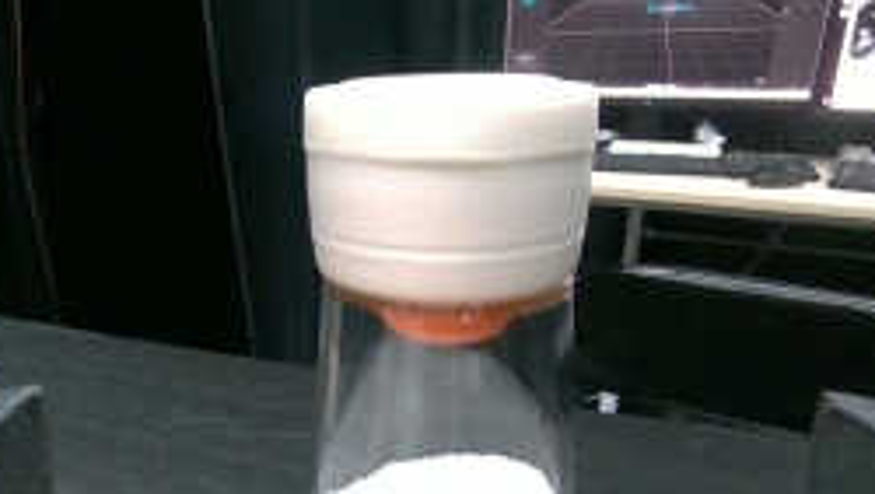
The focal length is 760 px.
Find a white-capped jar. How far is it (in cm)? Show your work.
Position in the image: (442, 394)
Edge pixels: (320, 390), (565, 390)
Span in the image = 565 − 320 = 245 px
Actual span ≈ 5.0 cm
Distance = focal length × actual span / span in the image = 760 × 5.0 / 245 = 15.5 cm
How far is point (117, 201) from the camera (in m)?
1.400
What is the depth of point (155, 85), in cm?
128.8
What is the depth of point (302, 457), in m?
0.278
